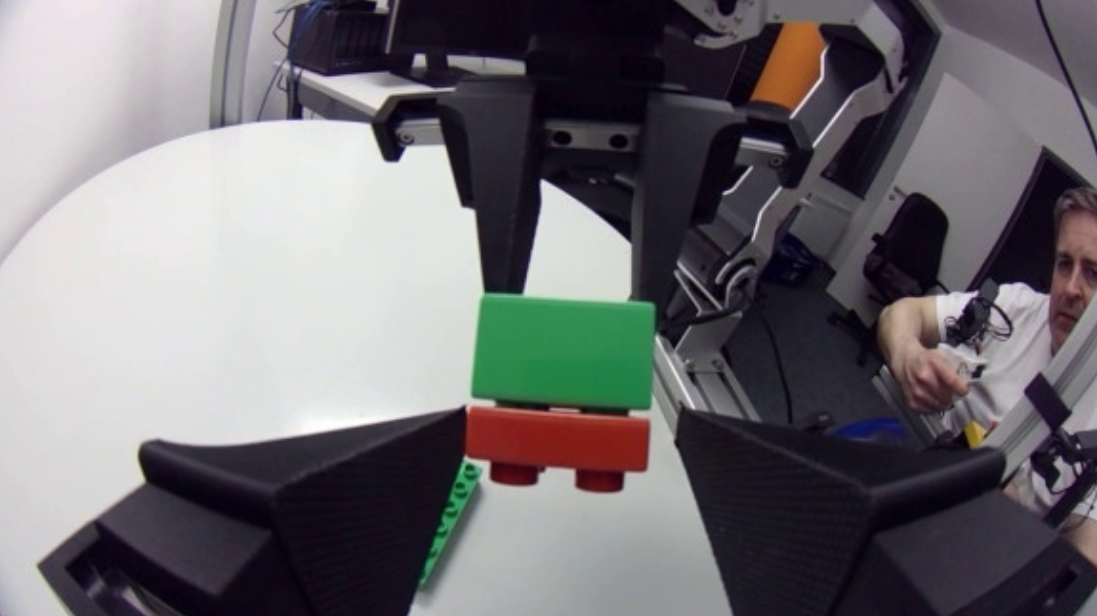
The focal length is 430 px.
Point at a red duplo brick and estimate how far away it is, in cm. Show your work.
Pixel: (558, 439)
Edges: (466, 442), (647, 455)
Size in pixels = sqrt((647 - 466)^2 + (455 - 442)^2) = 181 px
Physical size: about 3.2 cm
Depth = focal length * physical size / size in pixels = 430 * 3.2 / 181 = 7.6 cm
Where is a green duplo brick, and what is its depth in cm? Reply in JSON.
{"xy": [563, 351], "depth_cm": 7.5}
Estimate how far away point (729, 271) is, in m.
0.36
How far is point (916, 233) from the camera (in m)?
2.01
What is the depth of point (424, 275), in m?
0.44
